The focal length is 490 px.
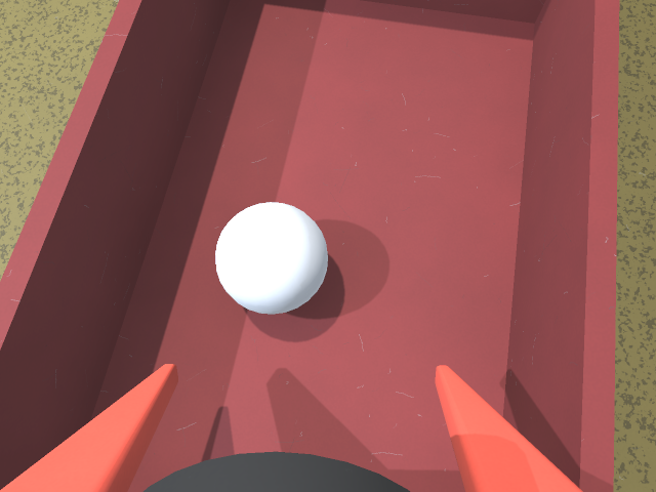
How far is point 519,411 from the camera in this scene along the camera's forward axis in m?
0.160

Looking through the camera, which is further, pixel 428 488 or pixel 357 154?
pixel 357 154

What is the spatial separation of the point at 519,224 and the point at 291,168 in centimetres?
9.6

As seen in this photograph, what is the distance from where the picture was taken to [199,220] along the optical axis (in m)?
0.202

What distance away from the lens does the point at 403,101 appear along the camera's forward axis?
218 mm

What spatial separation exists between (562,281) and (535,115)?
8.8cm

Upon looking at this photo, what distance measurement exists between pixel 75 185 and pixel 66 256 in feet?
0.071

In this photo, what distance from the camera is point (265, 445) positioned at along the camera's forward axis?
0.174 metres

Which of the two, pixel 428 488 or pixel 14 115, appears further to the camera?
pixel 14 115

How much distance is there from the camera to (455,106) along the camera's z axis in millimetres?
217

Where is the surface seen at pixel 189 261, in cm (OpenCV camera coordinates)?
(-5.6, 0.6, 19.7)

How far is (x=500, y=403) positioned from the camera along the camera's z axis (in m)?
0.176

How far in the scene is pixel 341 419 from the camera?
17.6 centimetres

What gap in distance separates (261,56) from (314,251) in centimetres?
11.4

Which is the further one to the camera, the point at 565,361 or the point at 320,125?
the point at 320,125

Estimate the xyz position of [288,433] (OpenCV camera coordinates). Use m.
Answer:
(-0.014, 0.067, 0.175)

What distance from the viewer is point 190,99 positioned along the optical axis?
21.4cm
